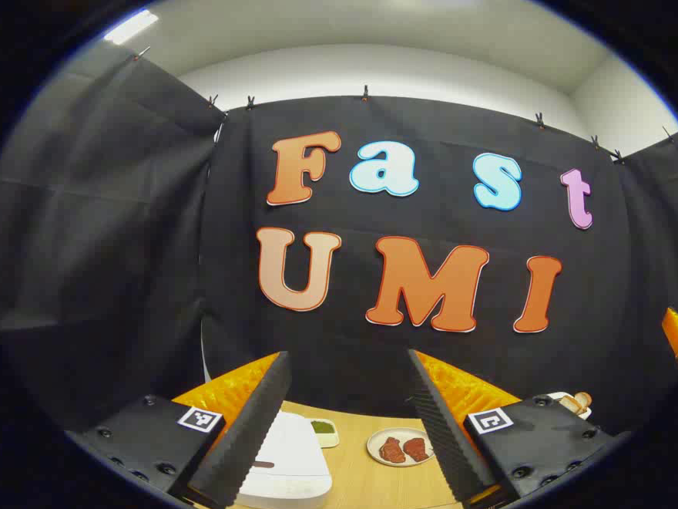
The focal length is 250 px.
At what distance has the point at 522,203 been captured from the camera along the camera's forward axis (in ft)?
2.13

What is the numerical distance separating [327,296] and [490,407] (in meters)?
0.73

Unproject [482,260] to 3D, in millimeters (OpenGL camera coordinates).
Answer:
(432, -19, -652)

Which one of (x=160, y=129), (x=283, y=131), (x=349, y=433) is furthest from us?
(x=283, y=131)

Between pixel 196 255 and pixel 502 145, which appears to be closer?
pixel 502 145

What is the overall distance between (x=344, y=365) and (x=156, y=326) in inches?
27.92

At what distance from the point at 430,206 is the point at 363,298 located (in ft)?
1.28

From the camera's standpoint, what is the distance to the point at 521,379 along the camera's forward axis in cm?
52.3

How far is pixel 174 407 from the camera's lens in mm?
62

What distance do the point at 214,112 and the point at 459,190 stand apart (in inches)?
45.39

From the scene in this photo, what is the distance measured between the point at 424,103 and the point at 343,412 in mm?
1375

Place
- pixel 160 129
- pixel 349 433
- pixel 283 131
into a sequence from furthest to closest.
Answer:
pixel 283 131
pixel 160 129
pixel 349 433

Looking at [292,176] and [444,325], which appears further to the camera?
[292,176]

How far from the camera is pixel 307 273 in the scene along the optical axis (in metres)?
0.83

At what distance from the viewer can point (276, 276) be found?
0.87 m

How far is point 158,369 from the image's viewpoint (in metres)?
0.67

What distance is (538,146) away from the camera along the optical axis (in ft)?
2.12

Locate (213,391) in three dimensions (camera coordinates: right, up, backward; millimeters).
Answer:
(-61, -74, -90)

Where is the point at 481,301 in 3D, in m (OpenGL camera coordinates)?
(0.422, -0.157, -0.635)

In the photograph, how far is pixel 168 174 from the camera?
0.74 metres

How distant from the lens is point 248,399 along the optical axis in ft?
0.29

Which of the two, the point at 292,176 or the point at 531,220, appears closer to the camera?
the point at 531,220

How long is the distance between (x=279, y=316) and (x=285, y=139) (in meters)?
0.80
